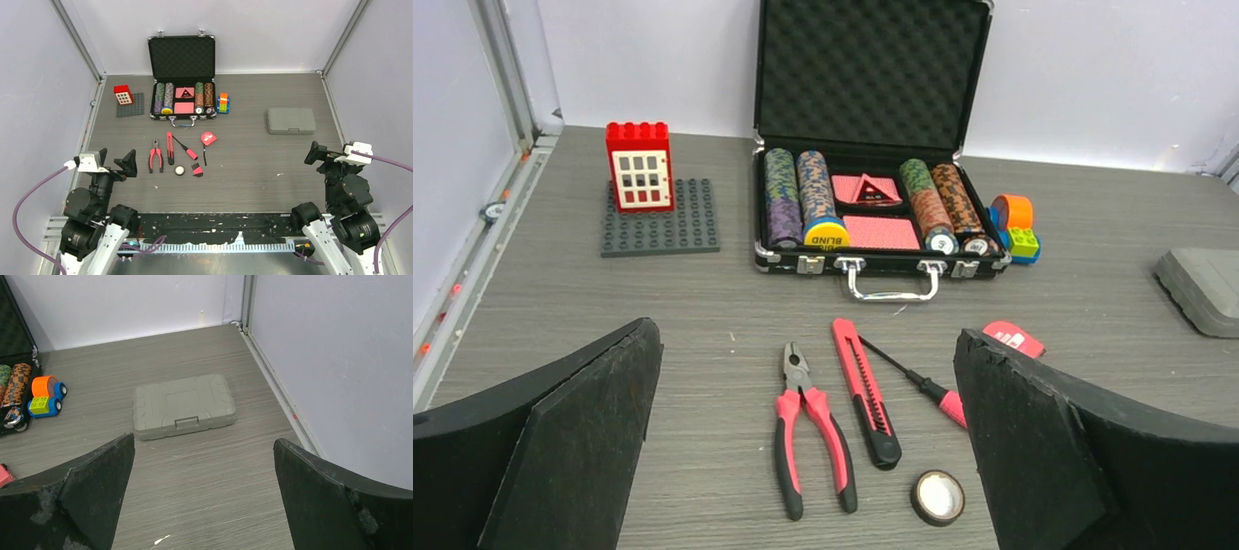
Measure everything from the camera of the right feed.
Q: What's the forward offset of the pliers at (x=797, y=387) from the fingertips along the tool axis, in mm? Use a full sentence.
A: Depth-wise, along the approach, the pliers at (x=797, y=387) lies in front of the fingers by 129mm.
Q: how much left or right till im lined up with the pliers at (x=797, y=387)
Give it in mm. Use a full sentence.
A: The TCP must translate sideways to align with the pliers at (x=797, y=387), by 13mm to the left.
